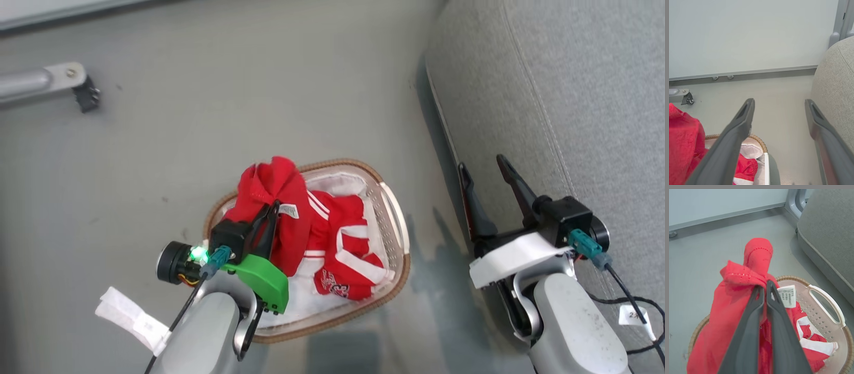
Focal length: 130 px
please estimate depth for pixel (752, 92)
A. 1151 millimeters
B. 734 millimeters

B

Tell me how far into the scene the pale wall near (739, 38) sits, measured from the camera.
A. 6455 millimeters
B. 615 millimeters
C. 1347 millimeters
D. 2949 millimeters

B

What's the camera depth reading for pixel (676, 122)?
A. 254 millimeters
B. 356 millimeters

A

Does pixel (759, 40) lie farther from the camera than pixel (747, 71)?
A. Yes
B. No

B

